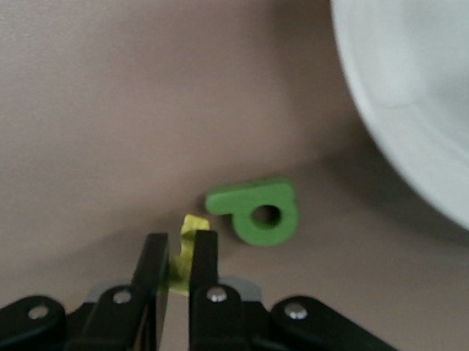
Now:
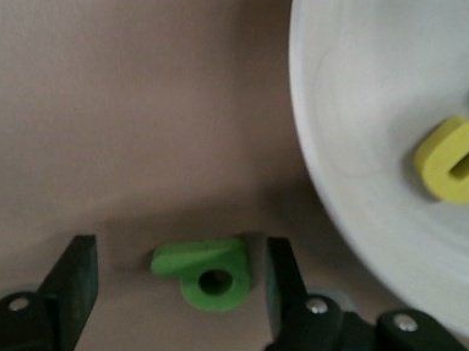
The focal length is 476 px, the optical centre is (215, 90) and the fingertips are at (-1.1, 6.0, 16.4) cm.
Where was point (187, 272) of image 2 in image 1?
[239, 209]
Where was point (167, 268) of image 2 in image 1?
[220, 207]
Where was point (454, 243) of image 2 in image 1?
out of view
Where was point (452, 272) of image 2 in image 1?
out of view
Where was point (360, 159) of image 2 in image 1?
[398, 96]
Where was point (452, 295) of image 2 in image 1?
out of view
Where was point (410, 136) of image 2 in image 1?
[439, 77]
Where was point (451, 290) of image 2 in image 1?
out of view
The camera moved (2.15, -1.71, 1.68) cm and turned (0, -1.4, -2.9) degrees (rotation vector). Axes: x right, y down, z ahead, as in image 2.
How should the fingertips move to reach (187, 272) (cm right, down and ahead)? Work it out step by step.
In image 1: (239, 209)
Lens distortion: small
With the camera's turn undone = (239, 209) rotated by (0, 1.4, 2.9) degrees = (245, 211)
Shift in y = 211 − 272 = -61 px
Pixels from centre = 211 − 90 = 121 px
Depth = (focal length × move down − pixels from centre × move ahead) ÷ shift = (476 × (-1.71) − 121 × 1.68) ÷ (-61) = (-813.96 − 203.28) ÷ (-61) = -1017.24 ÷ (-61) = 16.7 cm
Right of the camera = (x − centre x) × depth ÷ focal length = (187 − 215) × 16.7 ÷ 476 = -1.0 cm
Down from the camera = (y − centre y) × depth ÷ focal length = (272 − 90) × 16.7 ÷ 476 = 6.4 cm
Offset = (right, down, depth) − fingertips = (-1.0, 6.4, 16.7) − (-1.1, 6.0, 16.4) = (0.1, 0.4, 0.3) cm
Between the fingers? yes
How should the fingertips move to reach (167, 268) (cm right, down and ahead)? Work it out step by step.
In image 1: (220, 207)
Lens distortion: small
With the camera's turn undone = (220, 207) rotated by (0, 1.4, 2.9) degrees = (226, 207)
Shift in y = 207 − 268 = -61 px
Pixels from centre = 207 − 90 = 117 px
Depth = (focal length × move down − pixels from centre × move ahead) ÷ shift = (476 × (-1.71) − 117 × 1.68) ÷ (-61) = (-813.96 − 196.56) ÷ (-61) = -1010.52 ÷ (-61) = 16.6 cm
Right of the camera = (x − centre x) × depth ÷ focal length = (167 − 215) × 16.6 ÷ 476 = -1.7 cm
Down from the camera = (y − centre y) × depth ÷ focal length = (268 − 90) × 16.6 ÷ 476 = 6.2 cm
Offset = (right, down, depth) − fingertips = (-1.7, 6.2, 16.6) − (-1.1, 6.0, 16.4) = (-0.6, 0.2, 0.2) cm
Between the fingers? yes
